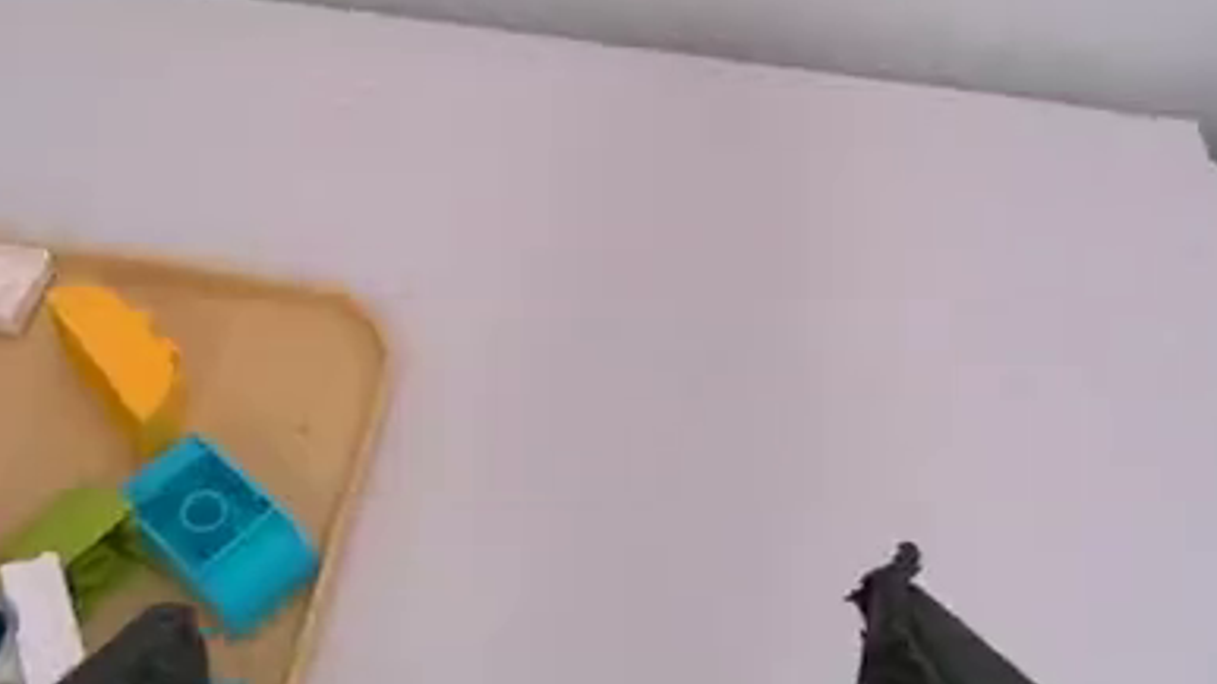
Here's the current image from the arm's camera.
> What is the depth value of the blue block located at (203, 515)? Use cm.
36.5 cm
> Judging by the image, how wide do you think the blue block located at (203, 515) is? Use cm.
3.4 cm
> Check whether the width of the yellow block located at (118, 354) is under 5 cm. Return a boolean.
true
